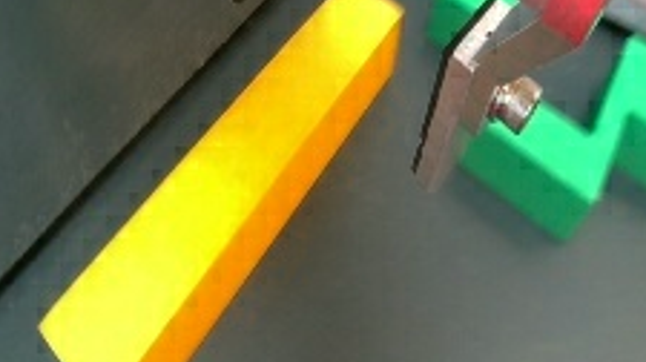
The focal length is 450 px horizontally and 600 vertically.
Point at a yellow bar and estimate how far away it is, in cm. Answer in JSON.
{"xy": [127, 326], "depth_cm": 16.3}
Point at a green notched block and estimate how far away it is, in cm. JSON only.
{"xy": [555, 170], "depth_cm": 20.6}
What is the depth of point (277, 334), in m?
0.200
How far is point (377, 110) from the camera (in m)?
0.260
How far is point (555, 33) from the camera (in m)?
0.092
